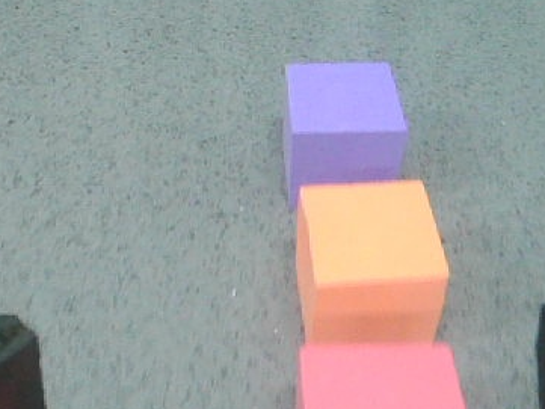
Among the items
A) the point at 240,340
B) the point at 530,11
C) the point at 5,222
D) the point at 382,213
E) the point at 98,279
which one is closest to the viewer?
the point at 382,213

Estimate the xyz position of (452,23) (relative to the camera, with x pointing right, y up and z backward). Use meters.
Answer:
(0.136, 0.137, -0.558)

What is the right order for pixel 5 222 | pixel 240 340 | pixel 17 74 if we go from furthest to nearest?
1. pixel 17 74
2. pixel 5 222
3. pixel 240 340

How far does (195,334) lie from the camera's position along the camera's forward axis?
365 millimetres

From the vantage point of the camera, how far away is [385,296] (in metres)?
0.318

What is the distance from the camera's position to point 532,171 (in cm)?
44.8

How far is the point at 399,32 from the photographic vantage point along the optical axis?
1.799 ft

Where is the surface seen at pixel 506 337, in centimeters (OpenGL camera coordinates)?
(11.5, -6.5, -36.5)

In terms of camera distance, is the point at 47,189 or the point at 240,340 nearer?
the point at 240,340

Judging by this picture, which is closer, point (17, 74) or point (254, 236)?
point (254, 236)

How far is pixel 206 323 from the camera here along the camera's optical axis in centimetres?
37.0

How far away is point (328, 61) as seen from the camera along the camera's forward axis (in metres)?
0.523

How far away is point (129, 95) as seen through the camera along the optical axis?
49.3 centimetres

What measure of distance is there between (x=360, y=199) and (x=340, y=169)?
6.1cm

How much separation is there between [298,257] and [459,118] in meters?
0.174

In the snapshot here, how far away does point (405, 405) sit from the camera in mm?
273

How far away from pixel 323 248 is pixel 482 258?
0.391ft

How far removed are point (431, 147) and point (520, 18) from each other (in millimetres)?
173

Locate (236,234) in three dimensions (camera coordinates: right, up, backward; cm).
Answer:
(-2.0, -1.7, -41.1)

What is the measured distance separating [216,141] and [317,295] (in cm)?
17.7

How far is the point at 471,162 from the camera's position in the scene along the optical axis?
45.4 centimetres

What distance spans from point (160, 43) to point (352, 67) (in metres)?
0.176

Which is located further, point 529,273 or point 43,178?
point 43,178
